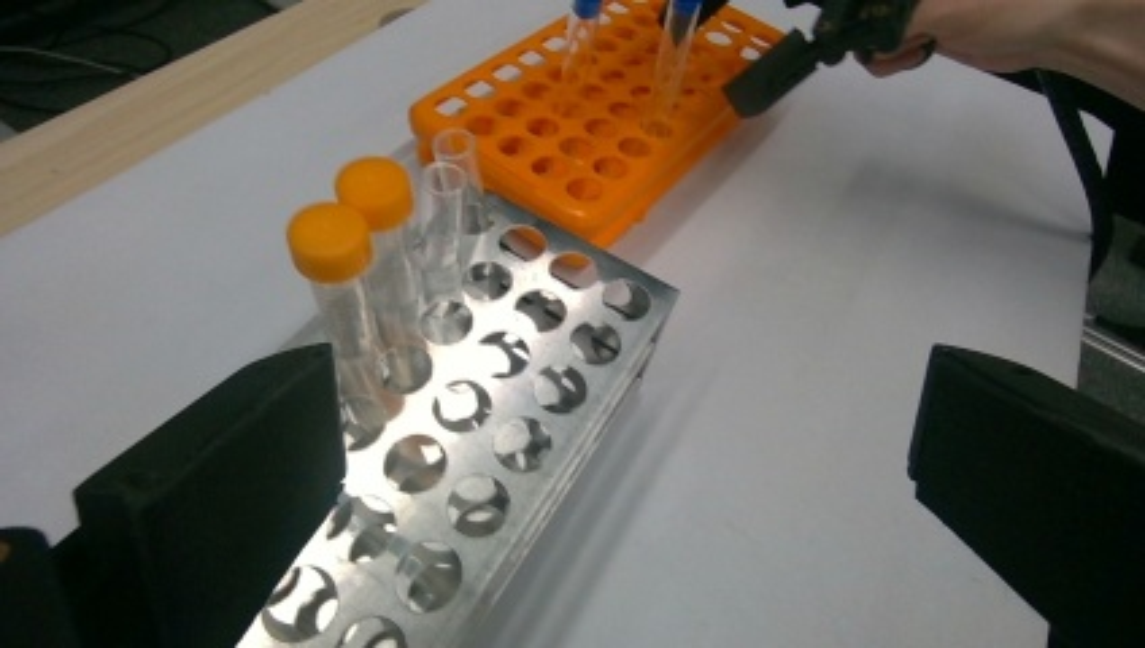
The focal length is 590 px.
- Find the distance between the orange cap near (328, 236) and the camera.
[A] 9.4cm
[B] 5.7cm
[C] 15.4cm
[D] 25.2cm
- C
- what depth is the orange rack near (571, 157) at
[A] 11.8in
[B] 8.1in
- A
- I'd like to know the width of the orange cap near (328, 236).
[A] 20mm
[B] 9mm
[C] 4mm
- A
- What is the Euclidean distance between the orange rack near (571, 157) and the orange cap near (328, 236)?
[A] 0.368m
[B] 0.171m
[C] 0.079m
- B
